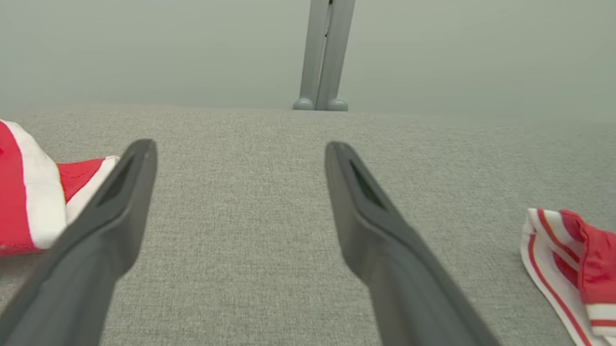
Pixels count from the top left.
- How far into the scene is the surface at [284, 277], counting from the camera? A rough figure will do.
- 251 mm
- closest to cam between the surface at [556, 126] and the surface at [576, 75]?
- the surface at [556, 126]
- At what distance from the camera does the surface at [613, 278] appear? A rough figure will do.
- 262 mm
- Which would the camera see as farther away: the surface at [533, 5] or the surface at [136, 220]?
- the surface at [533, 5]
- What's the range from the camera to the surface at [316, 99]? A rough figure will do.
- 793 mm
